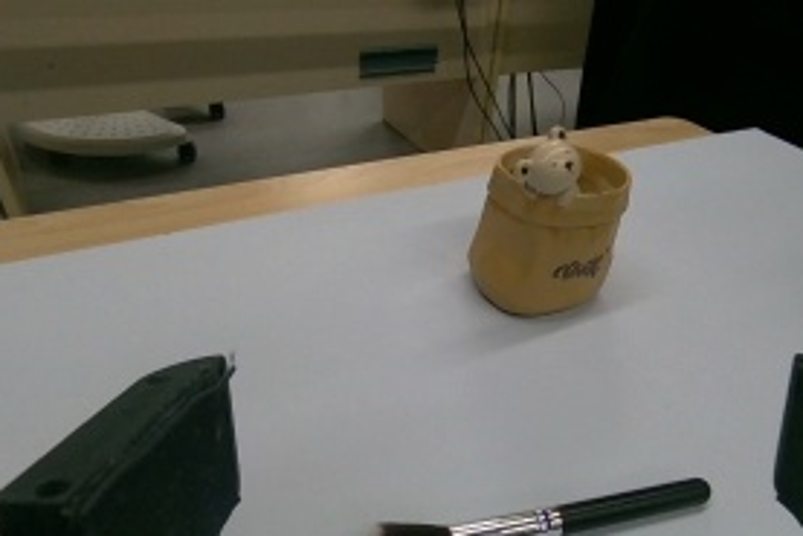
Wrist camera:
Q: Could you tell me the width of the pot?
A: 7.5 centimeters.
Q: How far is the pot seen at (549,230) away from the makeup brush seen at (529,522)?
A: 15.8 centimeters.
